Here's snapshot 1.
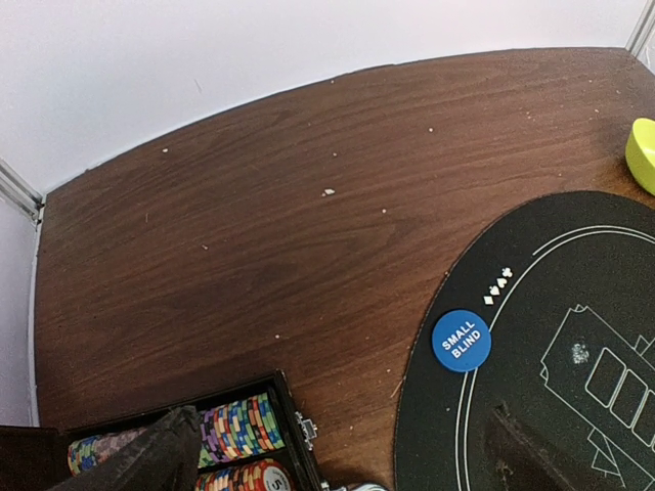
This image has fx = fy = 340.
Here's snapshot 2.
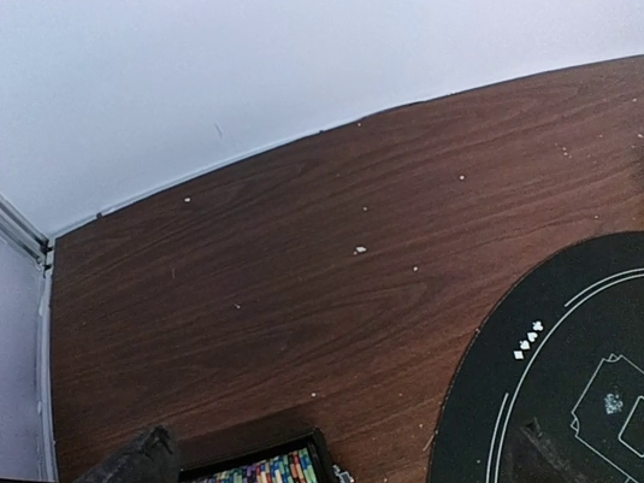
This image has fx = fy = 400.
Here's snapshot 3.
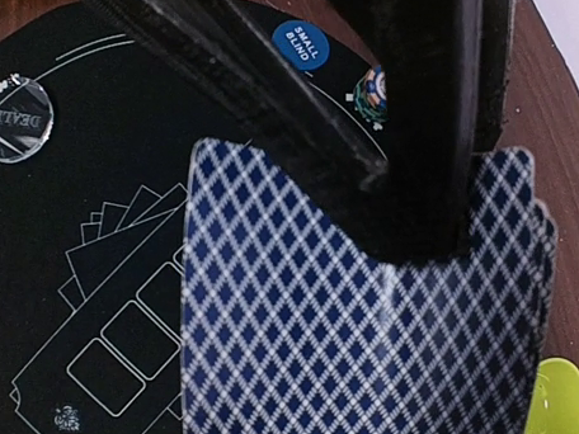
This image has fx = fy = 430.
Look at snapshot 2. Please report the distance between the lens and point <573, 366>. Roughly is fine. 28 centimetres.
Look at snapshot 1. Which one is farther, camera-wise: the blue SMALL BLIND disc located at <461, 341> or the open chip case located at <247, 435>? The blue SMALL BLIND disc.
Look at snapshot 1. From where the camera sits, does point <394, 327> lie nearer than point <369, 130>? Yep.
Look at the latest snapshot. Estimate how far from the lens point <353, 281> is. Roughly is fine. 6 centimetres.
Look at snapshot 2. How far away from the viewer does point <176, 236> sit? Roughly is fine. 43 centimetres.
